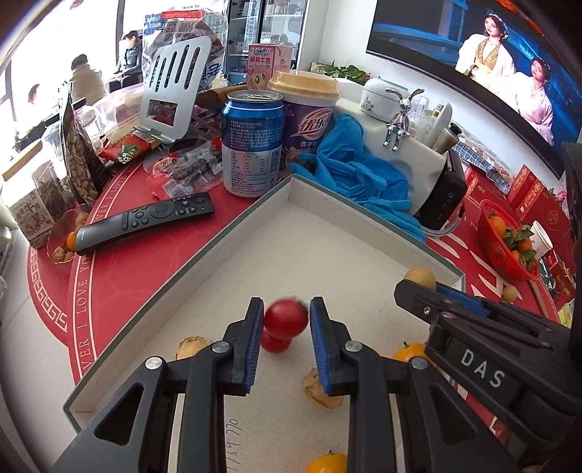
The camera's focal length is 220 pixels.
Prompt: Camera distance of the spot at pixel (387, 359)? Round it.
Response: ~7 cm

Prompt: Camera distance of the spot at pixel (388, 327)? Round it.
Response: ~16 cm

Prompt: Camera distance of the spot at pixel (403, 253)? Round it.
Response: ~20 cm

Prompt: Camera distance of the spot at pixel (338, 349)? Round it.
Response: ~8 cm

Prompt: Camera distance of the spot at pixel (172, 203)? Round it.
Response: ~20 cm

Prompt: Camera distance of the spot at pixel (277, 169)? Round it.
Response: ~22 cm

